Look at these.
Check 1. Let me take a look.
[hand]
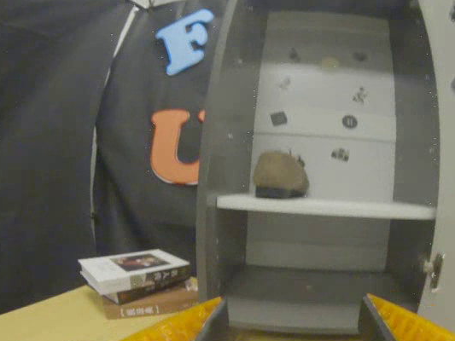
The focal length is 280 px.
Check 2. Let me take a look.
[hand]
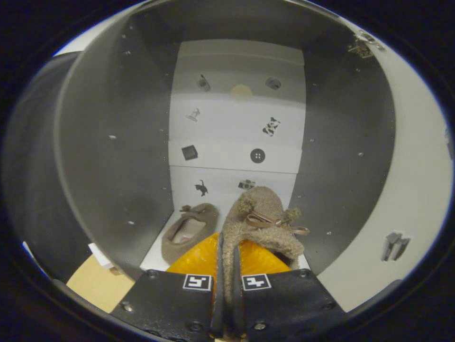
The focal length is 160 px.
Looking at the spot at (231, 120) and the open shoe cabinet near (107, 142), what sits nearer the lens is the open shoe cabinet near (107, 142).
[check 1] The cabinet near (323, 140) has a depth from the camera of 24.4 inches.
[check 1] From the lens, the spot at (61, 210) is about 35.9 inches away.
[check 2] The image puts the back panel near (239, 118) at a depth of 13.9 inches.
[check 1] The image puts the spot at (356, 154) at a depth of 23.5 inches.
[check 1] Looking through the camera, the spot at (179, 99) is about 38.4 inches away.
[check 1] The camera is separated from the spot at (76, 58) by 37.0 inches.
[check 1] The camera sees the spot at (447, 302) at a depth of 9.3 inches.
